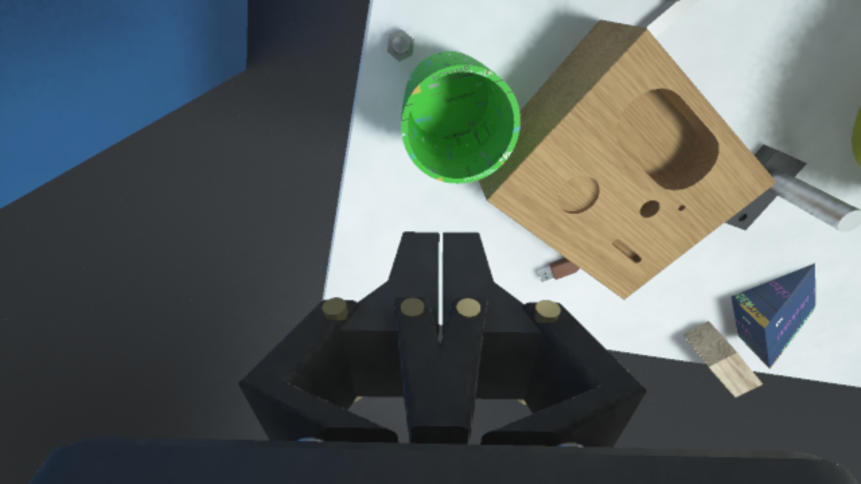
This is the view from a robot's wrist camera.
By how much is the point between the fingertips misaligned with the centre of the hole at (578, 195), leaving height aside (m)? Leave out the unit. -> 0.12
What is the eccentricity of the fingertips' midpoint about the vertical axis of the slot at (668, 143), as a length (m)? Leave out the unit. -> 0.15
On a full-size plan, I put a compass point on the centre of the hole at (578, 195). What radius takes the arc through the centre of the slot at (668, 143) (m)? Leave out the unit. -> 0.06
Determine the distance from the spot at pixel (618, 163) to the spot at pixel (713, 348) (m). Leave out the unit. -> 0.27
